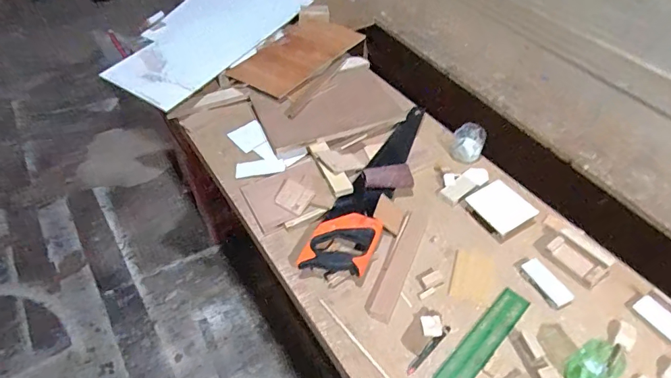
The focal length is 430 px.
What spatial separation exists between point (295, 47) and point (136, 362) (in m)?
1.108

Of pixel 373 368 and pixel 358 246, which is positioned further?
pixel 358 246

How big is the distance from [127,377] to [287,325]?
52.4 cm

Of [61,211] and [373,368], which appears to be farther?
[61,211]

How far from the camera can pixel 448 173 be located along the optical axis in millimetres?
912

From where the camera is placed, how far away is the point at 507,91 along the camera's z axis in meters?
1.087

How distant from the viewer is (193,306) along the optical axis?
153.6 cm

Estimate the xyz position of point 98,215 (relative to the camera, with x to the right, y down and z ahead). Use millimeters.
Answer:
(-959, 108, 1755)

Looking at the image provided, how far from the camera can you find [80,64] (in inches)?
79.38

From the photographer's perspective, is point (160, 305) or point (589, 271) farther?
point (160, 305)

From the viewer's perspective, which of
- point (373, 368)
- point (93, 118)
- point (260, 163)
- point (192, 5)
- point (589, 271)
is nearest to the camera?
point (373, 368)

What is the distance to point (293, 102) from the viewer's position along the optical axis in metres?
1.042

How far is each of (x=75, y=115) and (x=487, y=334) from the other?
221.6 cm

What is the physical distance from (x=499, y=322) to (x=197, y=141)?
29.90 inches

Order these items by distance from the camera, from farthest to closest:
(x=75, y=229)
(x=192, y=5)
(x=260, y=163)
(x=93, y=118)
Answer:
(x=93, y=118) → (x=75, y=229) → (x=192, y=5) → (x=260, y=163)

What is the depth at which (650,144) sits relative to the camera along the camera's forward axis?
94.0 centimetres

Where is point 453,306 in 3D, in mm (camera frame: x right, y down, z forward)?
(201, 198, 735)

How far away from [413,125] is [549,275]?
43.8 cm

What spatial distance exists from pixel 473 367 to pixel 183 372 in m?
1.051

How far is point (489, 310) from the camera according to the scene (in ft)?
2.390

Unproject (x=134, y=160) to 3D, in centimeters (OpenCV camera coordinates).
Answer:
(-92.5, -13.2, 200.0)

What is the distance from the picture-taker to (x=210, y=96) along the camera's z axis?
1060 millimetres

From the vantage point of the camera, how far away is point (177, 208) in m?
1.810
